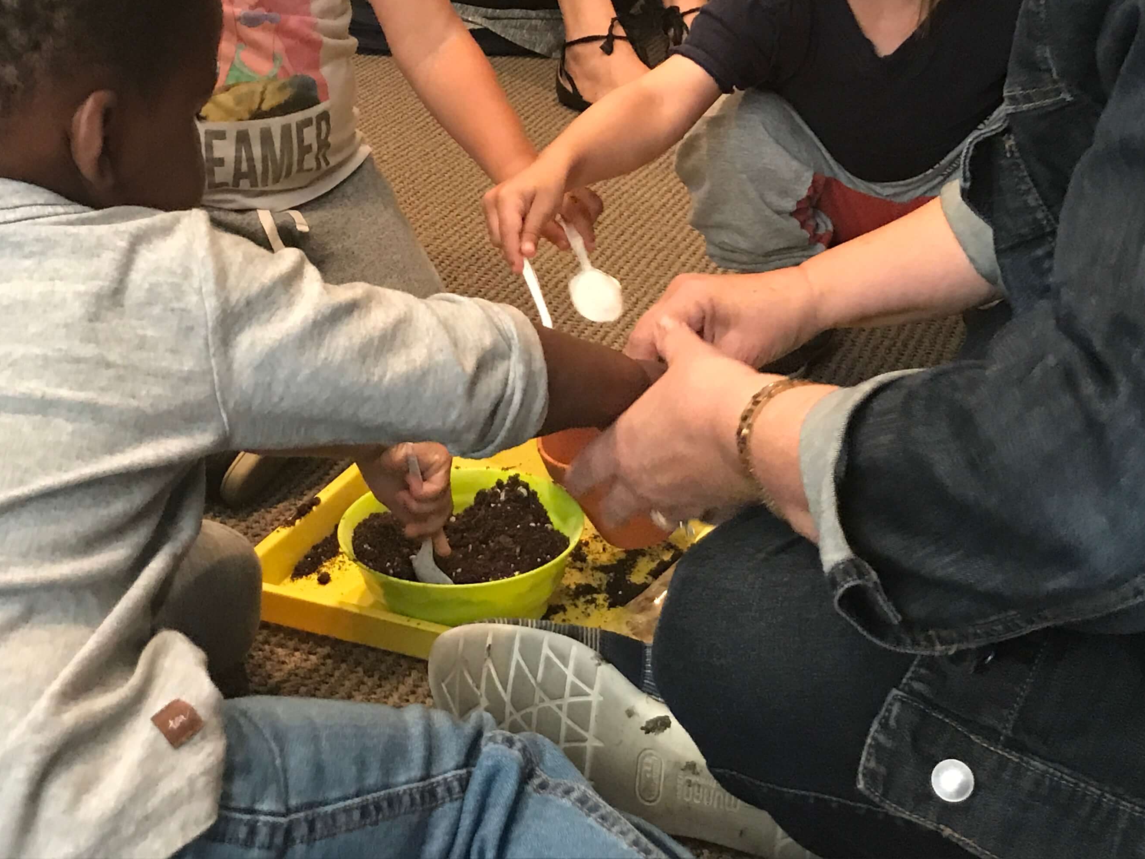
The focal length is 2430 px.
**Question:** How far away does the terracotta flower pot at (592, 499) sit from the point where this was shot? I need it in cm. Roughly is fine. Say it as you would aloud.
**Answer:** one hundred seventy-six centimetres

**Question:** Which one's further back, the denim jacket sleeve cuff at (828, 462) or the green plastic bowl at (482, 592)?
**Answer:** the green plastic bowl

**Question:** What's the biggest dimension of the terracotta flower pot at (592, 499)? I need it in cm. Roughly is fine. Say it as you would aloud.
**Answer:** eleven centimetres

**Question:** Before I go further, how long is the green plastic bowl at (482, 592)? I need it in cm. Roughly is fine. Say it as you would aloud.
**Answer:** sixteen centimetres

